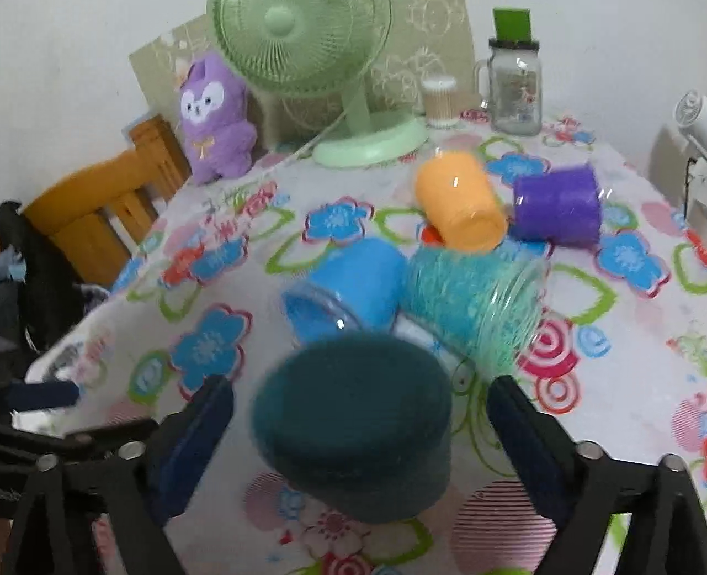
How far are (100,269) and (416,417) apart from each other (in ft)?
3.33

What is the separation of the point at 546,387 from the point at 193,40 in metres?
0.69

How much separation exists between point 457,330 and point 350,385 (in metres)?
0.10

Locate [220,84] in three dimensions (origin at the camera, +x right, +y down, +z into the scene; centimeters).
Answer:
(-21.3, -32.2, 44.0)

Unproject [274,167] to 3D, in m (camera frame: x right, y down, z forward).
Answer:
(-0.125, -0.188, 0.499)

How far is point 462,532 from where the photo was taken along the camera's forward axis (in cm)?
13.9

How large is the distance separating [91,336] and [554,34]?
847 mm

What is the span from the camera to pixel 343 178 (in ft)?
1.39

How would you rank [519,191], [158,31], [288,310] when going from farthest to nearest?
[158,31], [519,191], [288,310]

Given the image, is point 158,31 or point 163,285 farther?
point 158,31

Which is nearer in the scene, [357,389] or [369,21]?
[357,389]

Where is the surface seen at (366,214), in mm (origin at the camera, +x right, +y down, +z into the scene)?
(14, -77, 352)

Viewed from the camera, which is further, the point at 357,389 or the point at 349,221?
the point at 349,221

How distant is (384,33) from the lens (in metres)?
0.29

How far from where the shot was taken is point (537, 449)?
69mm

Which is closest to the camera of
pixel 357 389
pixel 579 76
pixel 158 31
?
pixel 357 389

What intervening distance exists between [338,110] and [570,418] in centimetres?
56.9

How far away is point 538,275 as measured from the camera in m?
0.18

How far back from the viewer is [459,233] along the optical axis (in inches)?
9.92

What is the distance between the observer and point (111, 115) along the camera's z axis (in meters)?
0.51

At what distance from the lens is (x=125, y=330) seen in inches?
12.51

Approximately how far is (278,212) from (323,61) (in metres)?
0.19

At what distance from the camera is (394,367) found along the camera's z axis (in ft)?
0.33
